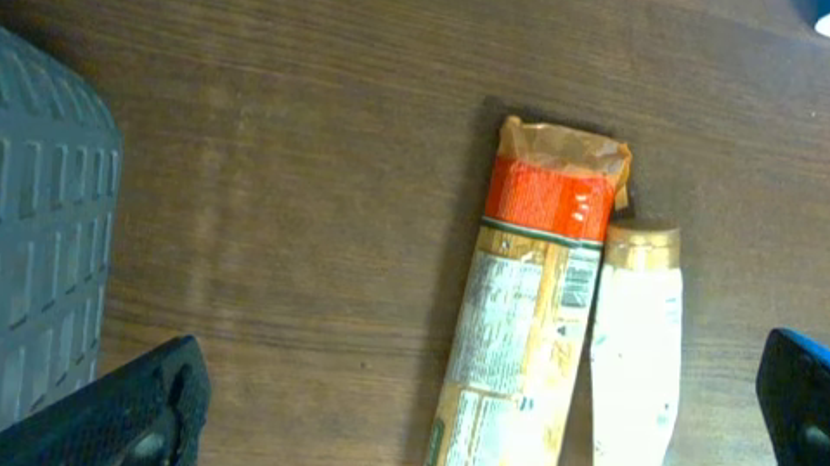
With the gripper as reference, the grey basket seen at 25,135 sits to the left.
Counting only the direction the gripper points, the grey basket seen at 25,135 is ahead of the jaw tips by 102 mm.
